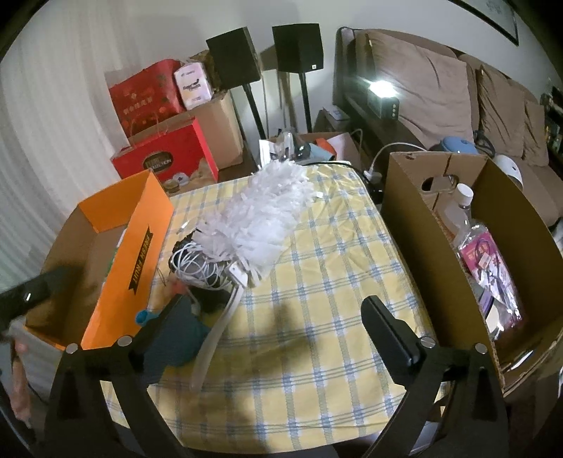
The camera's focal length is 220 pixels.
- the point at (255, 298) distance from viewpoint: 9.3 inches
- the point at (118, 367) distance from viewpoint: 1.8 inches
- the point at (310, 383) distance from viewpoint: 6.5 inches
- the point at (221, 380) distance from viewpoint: 7.0 inches
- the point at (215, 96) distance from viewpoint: 25.3 inches
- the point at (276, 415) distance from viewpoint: 5.8 inches
